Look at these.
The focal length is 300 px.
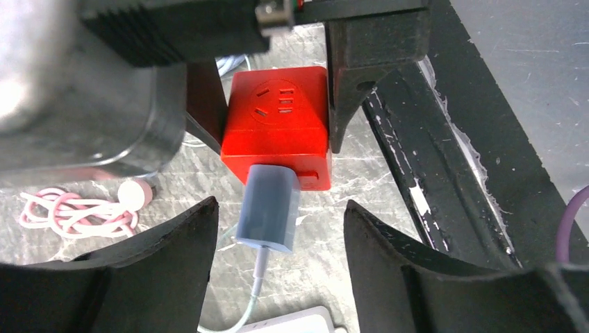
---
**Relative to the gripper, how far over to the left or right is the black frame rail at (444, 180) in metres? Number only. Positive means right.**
+0.156

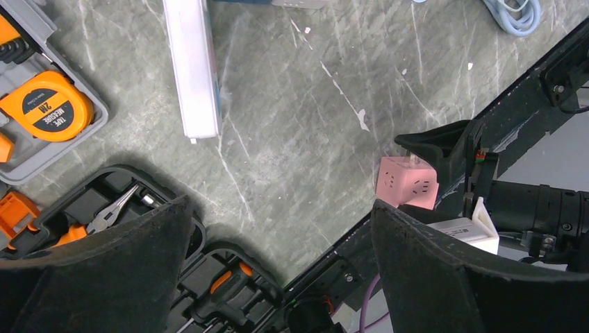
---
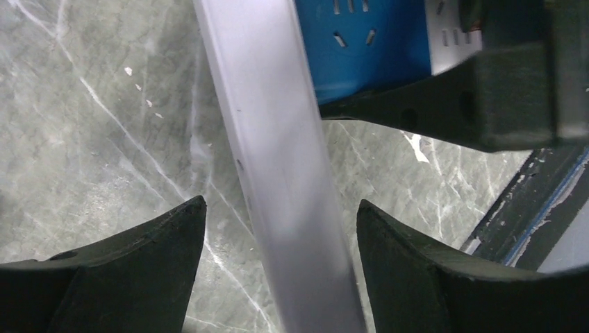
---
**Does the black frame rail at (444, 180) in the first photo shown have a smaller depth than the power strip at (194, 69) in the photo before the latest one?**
no

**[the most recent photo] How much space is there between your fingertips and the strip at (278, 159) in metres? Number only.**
0.052

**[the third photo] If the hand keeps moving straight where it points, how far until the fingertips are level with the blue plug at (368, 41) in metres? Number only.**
0.040

